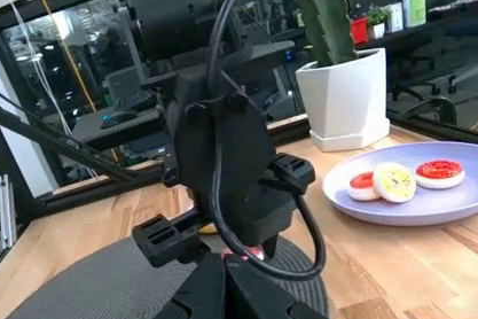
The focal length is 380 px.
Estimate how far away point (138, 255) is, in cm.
50.0
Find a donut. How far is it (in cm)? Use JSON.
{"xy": [394, 181], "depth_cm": 42.4}
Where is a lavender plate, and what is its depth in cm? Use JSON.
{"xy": [399, 215], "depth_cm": 37.0}
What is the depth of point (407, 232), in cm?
38.1
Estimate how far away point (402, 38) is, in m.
2.189
